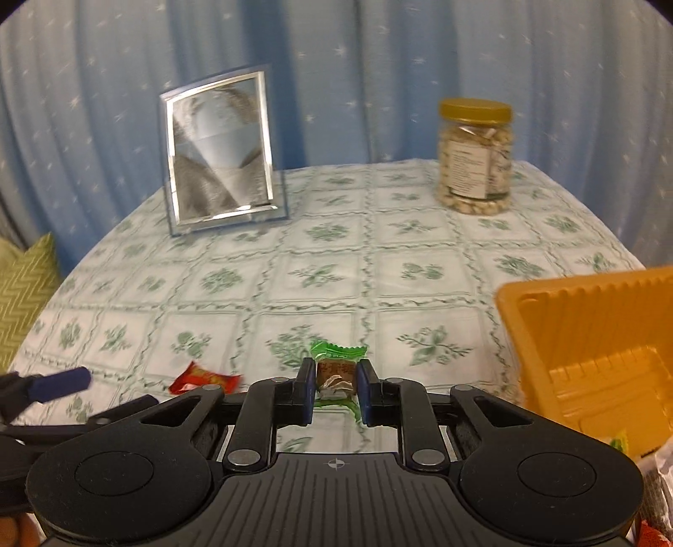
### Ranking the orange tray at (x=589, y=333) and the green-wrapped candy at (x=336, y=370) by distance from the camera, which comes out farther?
the orange tray

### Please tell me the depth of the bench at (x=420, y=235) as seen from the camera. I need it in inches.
around 13.1 inches

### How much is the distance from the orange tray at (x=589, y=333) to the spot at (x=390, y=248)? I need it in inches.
around 8.2 inches

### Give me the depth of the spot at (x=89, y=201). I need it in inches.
around 29.3 inches

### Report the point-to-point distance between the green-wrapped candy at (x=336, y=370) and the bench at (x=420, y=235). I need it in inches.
around 9.4 inches

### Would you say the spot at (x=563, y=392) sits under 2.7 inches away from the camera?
no

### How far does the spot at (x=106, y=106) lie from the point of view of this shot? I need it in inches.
around 20.4 inches

